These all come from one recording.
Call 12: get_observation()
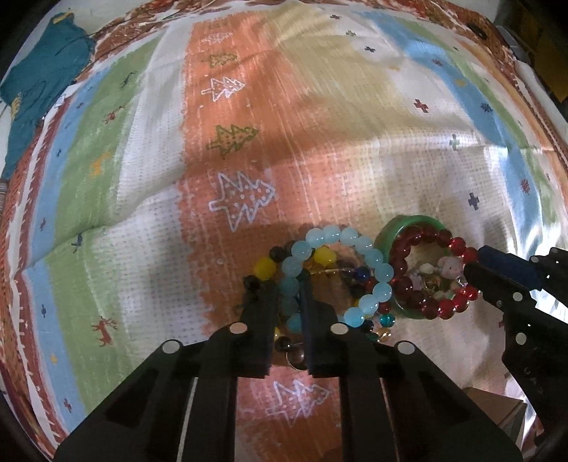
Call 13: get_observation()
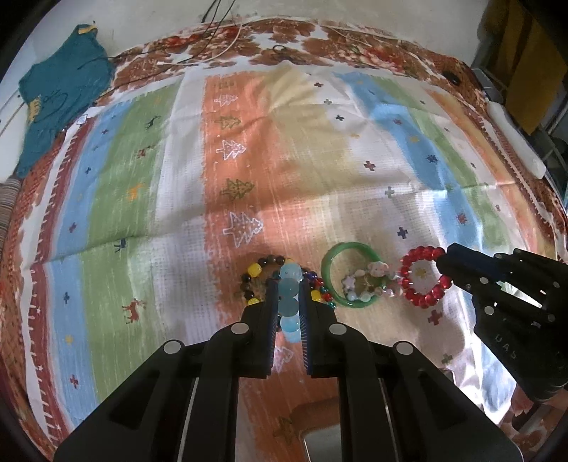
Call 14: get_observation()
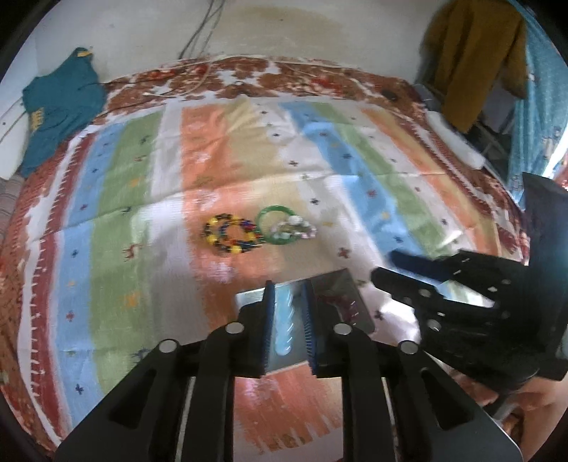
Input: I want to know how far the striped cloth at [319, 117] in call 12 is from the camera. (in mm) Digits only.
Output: 156
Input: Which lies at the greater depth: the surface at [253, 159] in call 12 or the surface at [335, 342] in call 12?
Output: surface at [253, 159] in call 12
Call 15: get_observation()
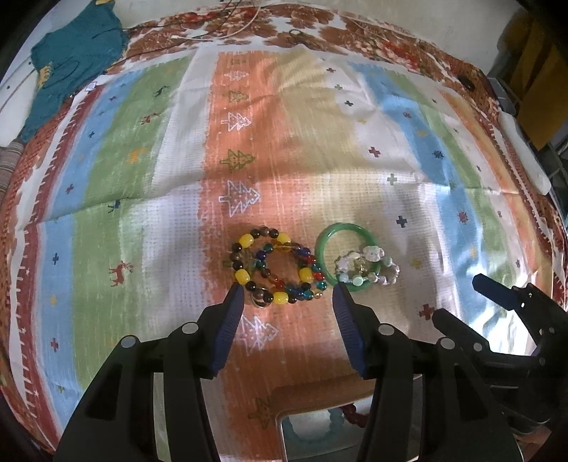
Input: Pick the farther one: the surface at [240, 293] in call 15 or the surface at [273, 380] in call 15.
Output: surface at [273, 380] in call 15
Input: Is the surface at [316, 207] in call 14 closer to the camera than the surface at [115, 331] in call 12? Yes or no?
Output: no
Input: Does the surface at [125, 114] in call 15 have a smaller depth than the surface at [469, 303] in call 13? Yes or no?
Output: no
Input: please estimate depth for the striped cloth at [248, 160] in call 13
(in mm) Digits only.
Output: 279
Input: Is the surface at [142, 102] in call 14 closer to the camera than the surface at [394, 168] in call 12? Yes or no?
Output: no
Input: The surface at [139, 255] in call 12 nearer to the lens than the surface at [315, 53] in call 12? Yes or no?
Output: yes
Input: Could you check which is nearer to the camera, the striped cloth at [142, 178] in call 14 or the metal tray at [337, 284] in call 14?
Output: metal tray
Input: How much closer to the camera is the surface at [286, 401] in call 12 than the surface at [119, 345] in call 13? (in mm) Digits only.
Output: 54
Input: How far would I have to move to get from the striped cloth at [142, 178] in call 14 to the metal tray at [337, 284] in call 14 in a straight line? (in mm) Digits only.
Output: 406
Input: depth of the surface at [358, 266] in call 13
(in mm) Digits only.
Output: 233
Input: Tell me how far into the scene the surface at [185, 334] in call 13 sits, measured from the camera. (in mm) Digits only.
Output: 178
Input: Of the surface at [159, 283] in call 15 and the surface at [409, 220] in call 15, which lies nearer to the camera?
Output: surface at [159, 283] in call 15
